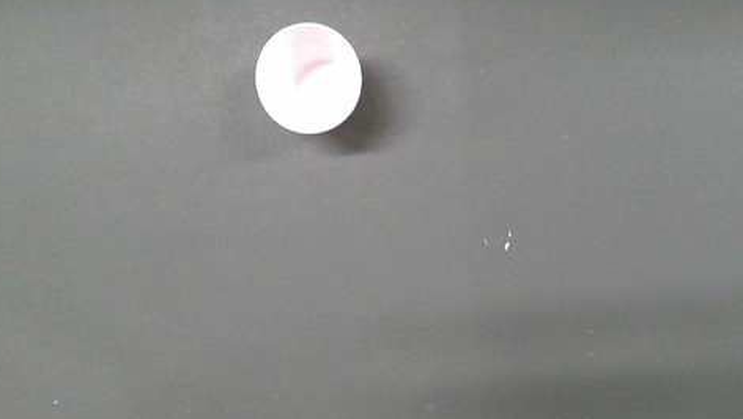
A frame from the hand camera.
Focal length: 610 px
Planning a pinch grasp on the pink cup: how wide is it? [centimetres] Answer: 7.7
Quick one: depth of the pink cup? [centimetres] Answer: 44.7
